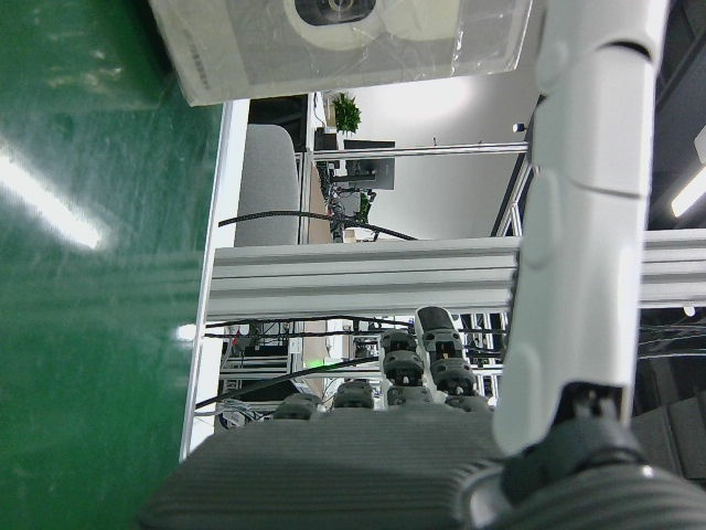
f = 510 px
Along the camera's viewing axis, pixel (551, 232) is 7.0 cm out.
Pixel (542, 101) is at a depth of 7.7 cm.
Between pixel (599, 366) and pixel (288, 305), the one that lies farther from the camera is pixel (288, 305).
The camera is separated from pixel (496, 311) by 44.3 cm.
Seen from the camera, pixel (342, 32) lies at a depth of 23.1 cm.
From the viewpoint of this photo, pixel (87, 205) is 17.2 cm away.
